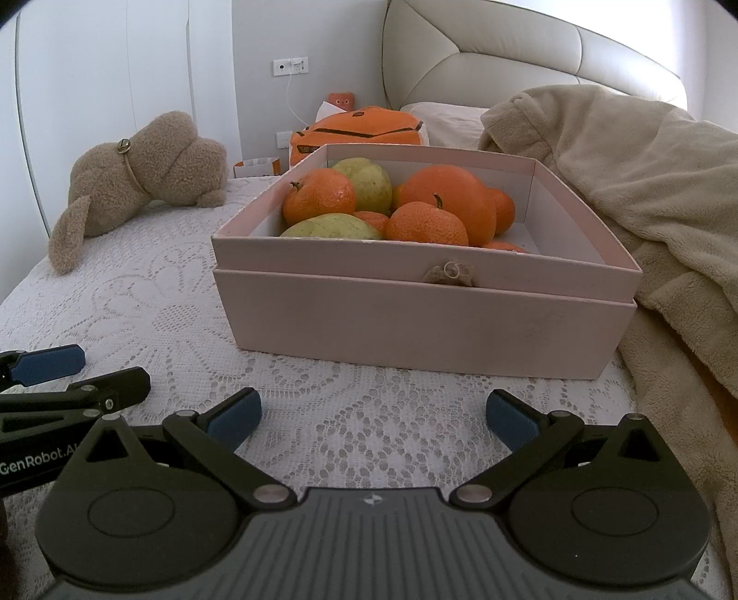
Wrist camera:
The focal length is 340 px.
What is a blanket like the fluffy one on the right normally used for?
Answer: It is normally used to keep someone warm.
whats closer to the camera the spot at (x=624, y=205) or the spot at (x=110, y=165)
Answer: The spot at (x=624, y=205).
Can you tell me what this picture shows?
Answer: A robot gripper faces an open pink box of orange and green fruit on a lace-covered surface, with a plush toy, a blanket and a padded headboard behind it.
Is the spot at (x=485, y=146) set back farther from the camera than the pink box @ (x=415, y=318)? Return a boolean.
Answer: True
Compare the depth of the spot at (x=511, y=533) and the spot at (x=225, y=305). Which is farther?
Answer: I think the spot at (x=225, y=305).
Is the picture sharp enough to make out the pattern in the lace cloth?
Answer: Yes, the lace pattern is clear enough to see.
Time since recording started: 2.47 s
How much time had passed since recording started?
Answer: 2.47 s
